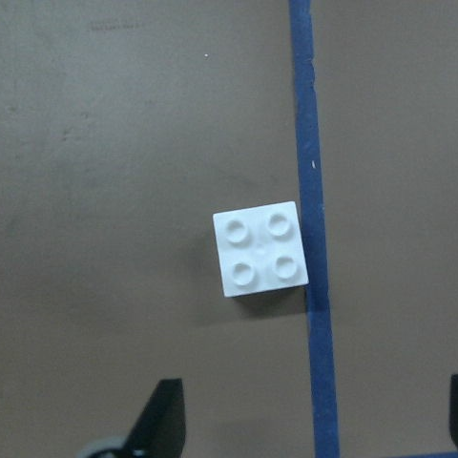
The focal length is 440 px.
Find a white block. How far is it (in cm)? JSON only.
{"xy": [259, 245], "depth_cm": 16.4}
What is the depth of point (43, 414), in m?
0.175
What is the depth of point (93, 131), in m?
0.188
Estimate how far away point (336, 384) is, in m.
0.180
